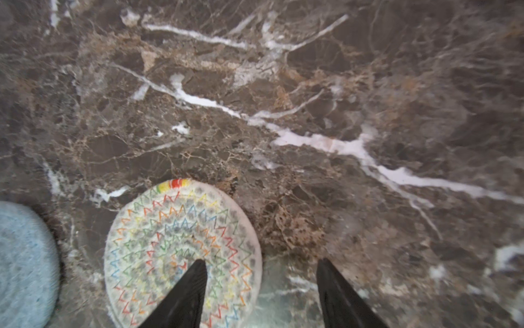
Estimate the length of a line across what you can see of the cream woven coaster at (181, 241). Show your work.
Real size ≈ 10.6 cm
Edge pixels: (104, 253), (261, 253)
Size in the image = 261 - 104 = 157 px
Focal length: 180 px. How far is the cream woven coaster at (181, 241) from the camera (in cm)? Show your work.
Depth = focal length × real size / size in the image = 180 × 10.6 / 157 = 12.2 cm
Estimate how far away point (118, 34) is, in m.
0.140
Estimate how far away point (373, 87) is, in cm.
11.6
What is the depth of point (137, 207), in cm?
12.3
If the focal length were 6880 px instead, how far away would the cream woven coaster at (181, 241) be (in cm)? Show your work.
Depth = focal length × real size / size in the image = 6880 × 10.6 / 157 = 464.5 cm
